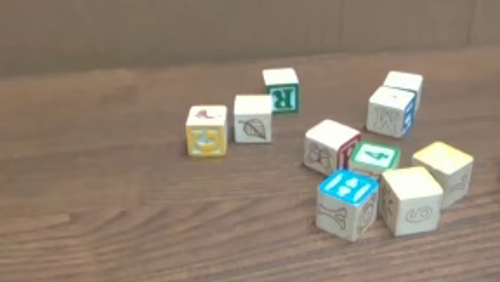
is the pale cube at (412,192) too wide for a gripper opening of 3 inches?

No.

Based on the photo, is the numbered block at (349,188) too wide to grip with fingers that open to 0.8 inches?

Yes.

